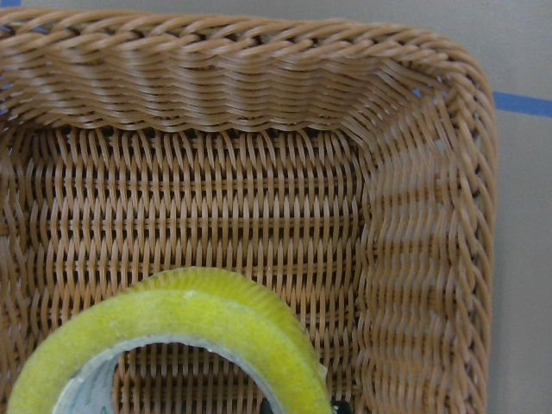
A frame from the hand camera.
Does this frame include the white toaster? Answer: No.
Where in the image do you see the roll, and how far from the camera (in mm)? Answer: (198, 317), 132 mm
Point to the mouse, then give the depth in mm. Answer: Not visible.
